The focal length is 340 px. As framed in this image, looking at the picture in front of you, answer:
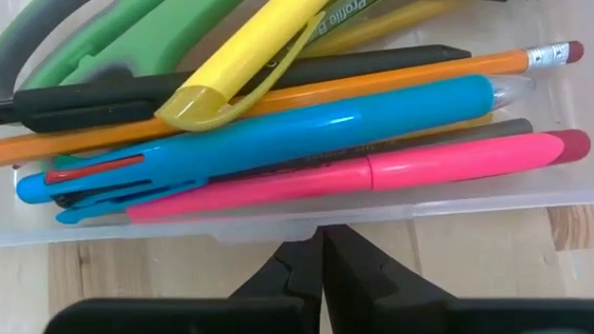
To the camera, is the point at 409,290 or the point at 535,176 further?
the point at 535,176

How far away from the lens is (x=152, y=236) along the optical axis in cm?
12.2

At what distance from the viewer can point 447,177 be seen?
0.100 metres

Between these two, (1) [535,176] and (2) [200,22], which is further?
(1) [535,176]

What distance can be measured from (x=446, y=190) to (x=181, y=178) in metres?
0.085

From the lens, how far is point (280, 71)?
90 millimetres

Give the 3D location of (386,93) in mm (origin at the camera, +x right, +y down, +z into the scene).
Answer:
(25, -20, 96)

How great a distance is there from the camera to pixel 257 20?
87 mm

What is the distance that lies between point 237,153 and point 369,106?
0.122 feet

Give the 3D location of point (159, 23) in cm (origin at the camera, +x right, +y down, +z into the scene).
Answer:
(-3.8, -4.0, 9.5)

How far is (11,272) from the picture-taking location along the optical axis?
0.406ft

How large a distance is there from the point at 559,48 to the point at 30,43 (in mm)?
165

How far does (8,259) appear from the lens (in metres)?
0.125

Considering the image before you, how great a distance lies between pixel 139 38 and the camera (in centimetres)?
9.5

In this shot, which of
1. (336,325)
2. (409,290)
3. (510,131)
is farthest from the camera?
(510,131)

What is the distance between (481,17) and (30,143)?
150 millimetres

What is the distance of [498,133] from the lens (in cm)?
10.5

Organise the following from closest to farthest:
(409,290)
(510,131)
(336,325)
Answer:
(409,290) → (336,325) → (510,131)

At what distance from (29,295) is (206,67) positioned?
0.366ft

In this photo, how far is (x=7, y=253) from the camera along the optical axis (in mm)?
125

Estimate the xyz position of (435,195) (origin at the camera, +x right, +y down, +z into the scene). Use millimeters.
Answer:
(46, 10, 116)
